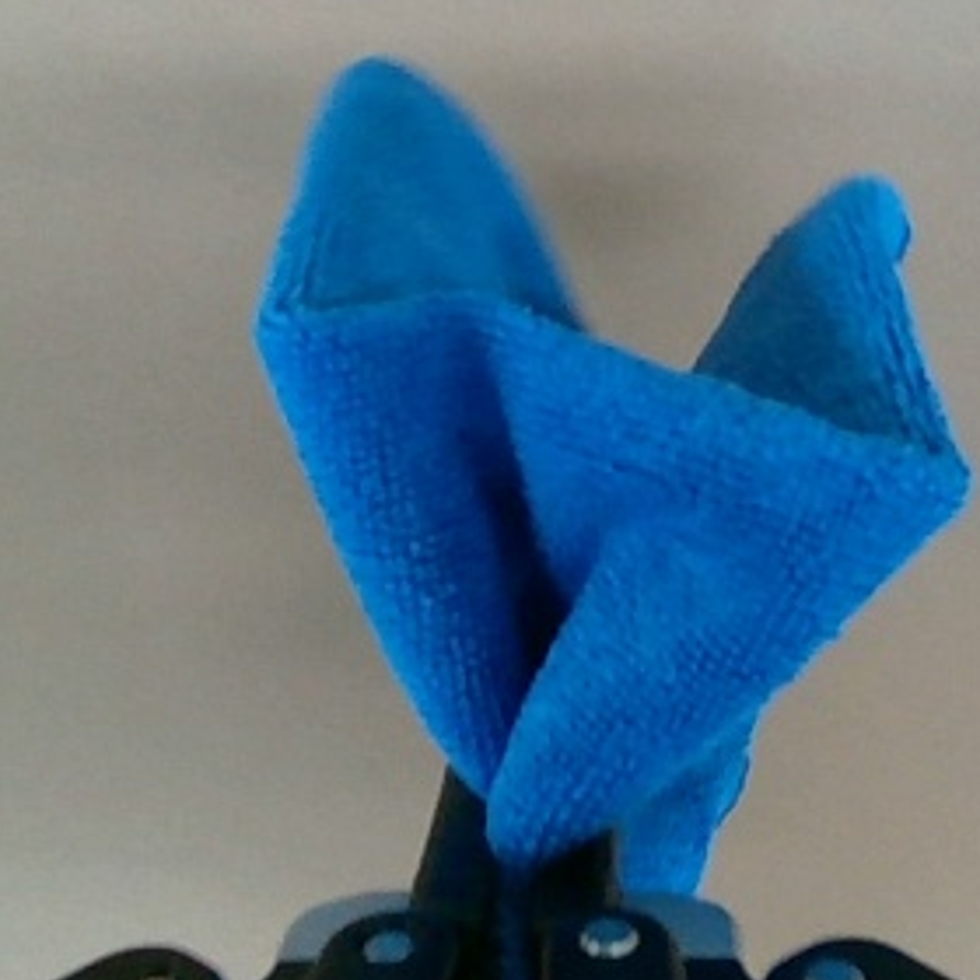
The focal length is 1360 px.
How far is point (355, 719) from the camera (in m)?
0.48
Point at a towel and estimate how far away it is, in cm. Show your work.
Position in the image: (600, 544)
Edges: (291, 433), (882, 576)
Span in the image = √((882 - 291)² + (576 - 433)²) = 608 px
Real span ≈ 6.6 cm
Distance = focal length × real span / span in the image = 1360 × 6.6 / 608 = 14.8 cm
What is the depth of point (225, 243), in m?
0.43
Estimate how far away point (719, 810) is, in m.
0.15
